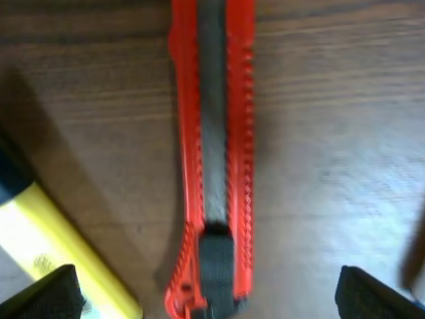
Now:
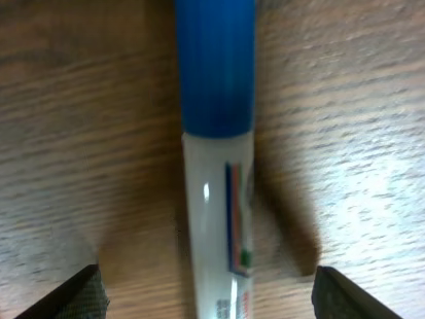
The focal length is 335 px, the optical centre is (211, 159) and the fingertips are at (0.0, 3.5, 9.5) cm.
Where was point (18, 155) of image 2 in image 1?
[367, 74]
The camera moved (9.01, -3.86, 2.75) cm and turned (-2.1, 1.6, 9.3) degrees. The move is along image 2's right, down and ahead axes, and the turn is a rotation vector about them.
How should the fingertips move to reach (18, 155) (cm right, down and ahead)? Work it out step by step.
Match in image 1: (367, 74)
Lens distortion: small
With the camera's turn undone = (367, 74) rotated by (2.1, -1.6, -9.3) degrees = (341, 39)
Disparity in x = 341 - 18 = 323 px
Pixels from centre = 341 - 211 = 130 px
Depth = (focal length · move right - pixels from centre · move ahead) / disparity = (335 · 9.01 - 130 · 2.75) / 323 = (3018.35 - 357.5) / 323 = 2660.85 / 323 = 8.2 cm
Right of the camera = (x - centre x) · depth / focal length = (18 - 211) · 8.2 / 335 = -4.7 cm
Down from the camera = (y - centre y) · depth / focal length = (155 - 159) · 8.2 / 335 = -0.1 cm
From the fingertips = (right, down, depth) - fingertips = (-4.7, -0.1, 8.2) - (0.0, 3.5, 9.5) = (-4.7, -3.6, -1.3) cm
Between the fingers? no
